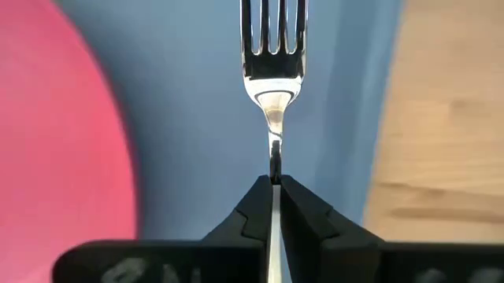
1. whats the distance gripper tips -> the fork located at (273, 66)
about 4.9 centimeters
2. Sideways distance, fingertips to the tray located at (205, 118)?
left by 3.6 centimeters
3. Along the approach direction, how far must the gripper still advance to reach the tray located at (205, 118)?
about 4.2 centimeters
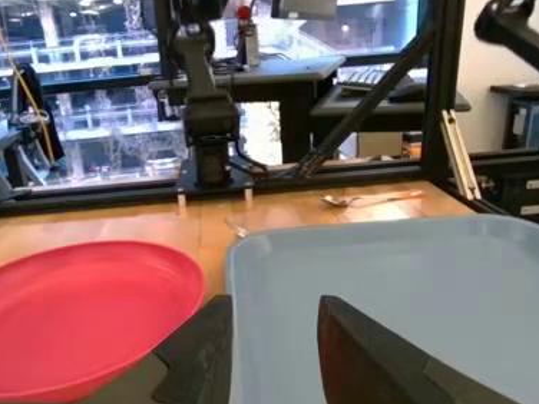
4. whats the distance gripper tips -> the plate located at (56, 323)
about 38.1 centimeters
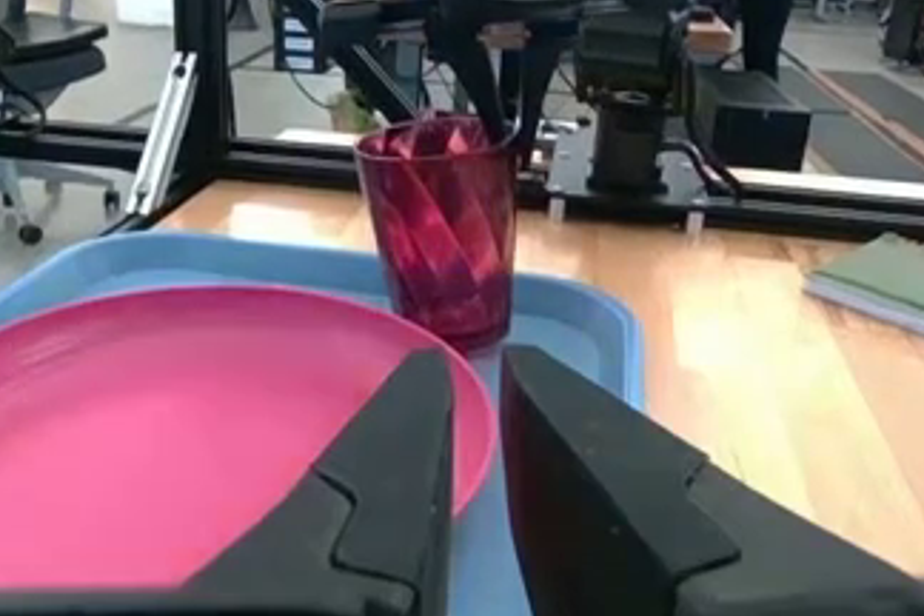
5. whats the distance gripper tips -> the cup located at (437, 226)
about 36.9 centimeters
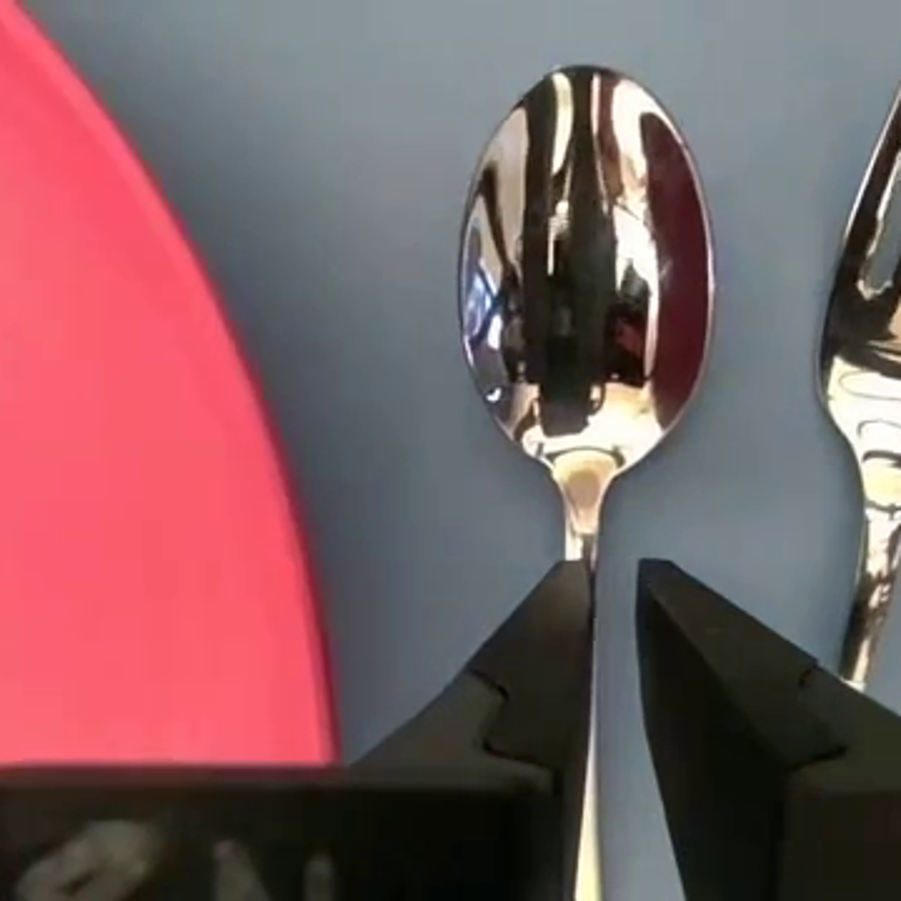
6. whats the distance gripper tips -> the spoon located at (579, 251)
about 4.5 centimeters
